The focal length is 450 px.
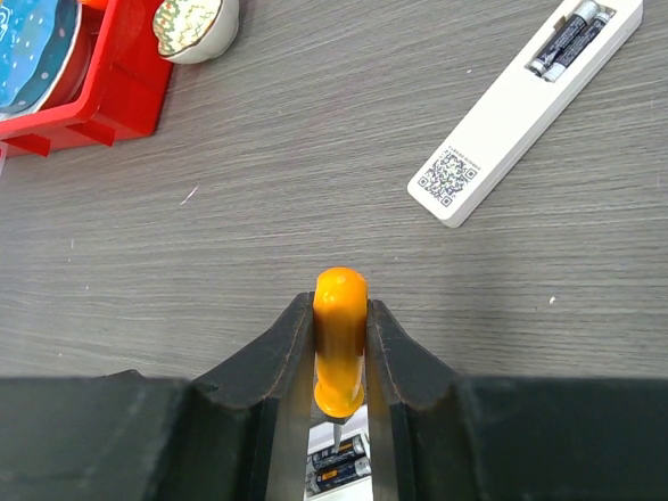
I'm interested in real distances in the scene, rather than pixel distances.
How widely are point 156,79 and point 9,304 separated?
12.83 inches

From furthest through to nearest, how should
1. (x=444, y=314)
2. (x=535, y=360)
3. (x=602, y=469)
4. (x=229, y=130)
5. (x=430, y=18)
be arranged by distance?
1. (x=229, y=130)
2. (x=430, y=18)
3. (x=444, y=314)
4. (x=535, y=360)
5. (x=602, y=469)

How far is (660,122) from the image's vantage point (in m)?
0.215

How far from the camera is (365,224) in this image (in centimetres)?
29.4

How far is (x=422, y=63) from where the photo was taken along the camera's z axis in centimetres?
30.0

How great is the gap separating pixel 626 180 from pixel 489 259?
7.7cm

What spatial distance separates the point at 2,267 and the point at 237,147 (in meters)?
0.396

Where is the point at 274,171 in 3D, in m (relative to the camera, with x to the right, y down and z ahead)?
(-0.046, -0.062, 0.351)

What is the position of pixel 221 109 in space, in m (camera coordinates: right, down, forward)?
(-0.102, -0.127, 0.406)

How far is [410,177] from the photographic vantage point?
285mm

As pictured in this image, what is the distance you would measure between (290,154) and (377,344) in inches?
10.51

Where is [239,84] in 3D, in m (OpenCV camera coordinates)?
(-0.084, -0.148, 0.400)

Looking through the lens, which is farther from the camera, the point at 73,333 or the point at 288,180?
the point at 73,333

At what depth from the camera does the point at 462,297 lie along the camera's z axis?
0.814 ft

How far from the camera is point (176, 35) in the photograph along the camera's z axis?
41.6 centimetres

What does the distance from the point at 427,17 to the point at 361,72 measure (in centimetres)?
5.8

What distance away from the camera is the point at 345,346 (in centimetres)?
13.2

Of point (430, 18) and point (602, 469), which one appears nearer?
point (602, 469)

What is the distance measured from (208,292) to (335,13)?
9.65 inches

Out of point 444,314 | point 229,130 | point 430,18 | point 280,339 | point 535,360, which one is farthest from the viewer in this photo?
point 229,130

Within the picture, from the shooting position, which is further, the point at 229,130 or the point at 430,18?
the point at 229,130

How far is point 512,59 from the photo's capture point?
0.873ft

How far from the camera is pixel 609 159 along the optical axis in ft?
0.734
